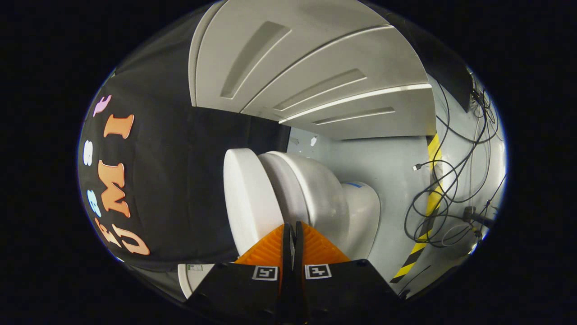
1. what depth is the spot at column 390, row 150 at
10.2 inches
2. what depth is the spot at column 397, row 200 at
9.2 inches
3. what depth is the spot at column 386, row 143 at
10.5 inches
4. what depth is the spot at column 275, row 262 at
3.1 inches
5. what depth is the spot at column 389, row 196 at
9.8 inches
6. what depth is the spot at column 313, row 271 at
2.5 inches
